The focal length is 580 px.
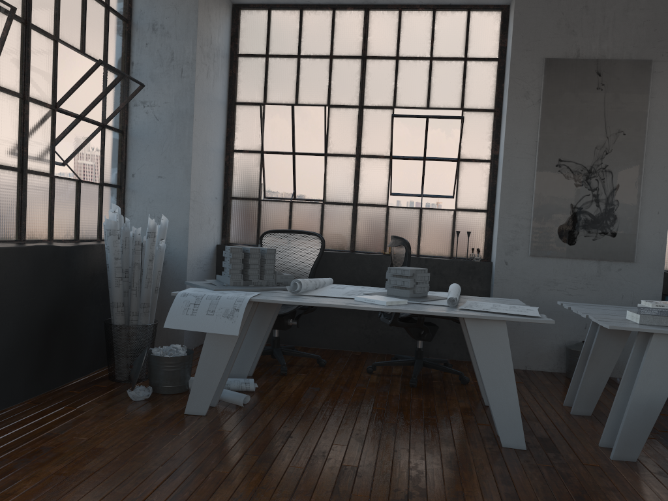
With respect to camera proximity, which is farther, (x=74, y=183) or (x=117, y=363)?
(x=74, y=183)

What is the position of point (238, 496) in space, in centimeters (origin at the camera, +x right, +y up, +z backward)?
(-38, -92, -232)

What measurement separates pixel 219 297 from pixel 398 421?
1263 millimetres

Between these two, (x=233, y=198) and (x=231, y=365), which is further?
(x=233, y=198)

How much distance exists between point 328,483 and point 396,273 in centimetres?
149

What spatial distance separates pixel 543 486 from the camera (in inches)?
102

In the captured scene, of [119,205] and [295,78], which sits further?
[295,78]

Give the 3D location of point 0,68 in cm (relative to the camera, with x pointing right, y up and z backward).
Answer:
(-194, 115, -337)

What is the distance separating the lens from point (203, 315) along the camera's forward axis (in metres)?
3.07

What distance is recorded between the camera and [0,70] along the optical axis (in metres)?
3.37

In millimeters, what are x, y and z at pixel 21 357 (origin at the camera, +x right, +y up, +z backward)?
(-1780, -515, -3291)

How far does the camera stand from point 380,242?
540 centimetres

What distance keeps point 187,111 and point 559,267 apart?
3352 mm

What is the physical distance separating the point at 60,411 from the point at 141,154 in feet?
7.66

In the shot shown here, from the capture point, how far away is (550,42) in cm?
480

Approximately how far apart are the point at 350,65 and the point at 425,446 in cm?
367

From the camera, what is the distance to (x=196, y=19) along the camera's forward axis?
15.3 feet

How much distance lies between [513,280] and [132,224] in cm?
325

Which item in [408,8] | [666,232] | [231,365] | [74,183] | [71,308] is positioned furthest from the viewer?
[408,8]

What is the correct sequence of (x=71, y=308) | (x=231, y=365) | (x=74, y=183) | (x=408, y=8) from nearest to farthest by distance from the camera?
1. (x=231, y=365)
2. (x=71, y=308)
3. (x=74, y=183)
4. (x=408, y=8)

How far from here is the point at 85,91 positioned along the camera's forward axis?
3969 millimetres

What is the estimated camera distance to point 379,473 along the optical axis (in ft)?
8.61

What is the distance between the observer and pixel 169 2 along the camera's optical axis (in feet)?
15.4
